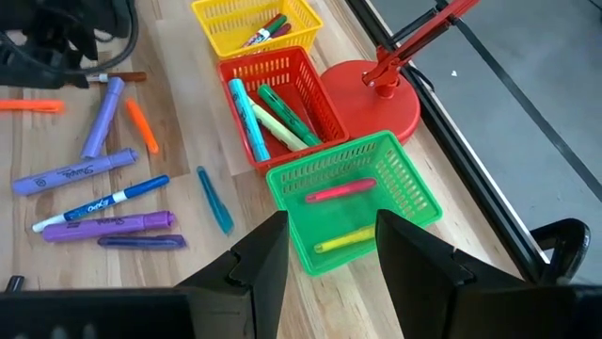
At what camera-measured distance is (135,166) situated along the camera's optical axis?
1.171 feet

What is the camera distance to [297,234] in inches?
12.43

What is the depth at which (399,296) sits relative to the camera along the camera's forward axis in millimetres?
85

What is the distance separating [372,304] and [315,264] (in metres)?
0.072

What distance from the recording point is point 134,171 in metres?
0.354

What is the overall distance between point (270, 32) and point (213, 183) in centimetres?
25.2

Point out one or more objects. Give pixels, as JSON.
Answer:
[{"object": "green mesh bin", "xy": [357, 196]}]

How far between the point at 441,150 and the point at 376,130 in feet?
0.336

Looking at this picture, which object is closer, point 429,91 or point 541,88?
point 429,91

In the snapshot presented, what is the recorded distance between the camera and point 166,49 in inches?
17.52

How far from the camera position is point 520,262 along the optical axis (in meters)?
0.342

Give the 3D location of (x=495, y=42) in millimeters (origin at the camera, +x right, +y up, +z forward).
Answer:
(1176, 786, 1876)

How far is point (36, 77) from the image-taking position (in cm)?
27.3

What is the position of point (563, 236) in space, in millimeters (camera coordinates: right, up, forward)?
(290, -77, 339)

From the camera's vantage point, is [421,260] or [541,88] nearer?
[421,260]

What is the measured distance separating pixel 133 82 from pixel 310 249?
0.328m

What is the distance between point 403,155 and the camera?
1.092 ft

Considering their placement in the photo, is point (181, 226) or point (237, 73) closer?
point (181, 226)
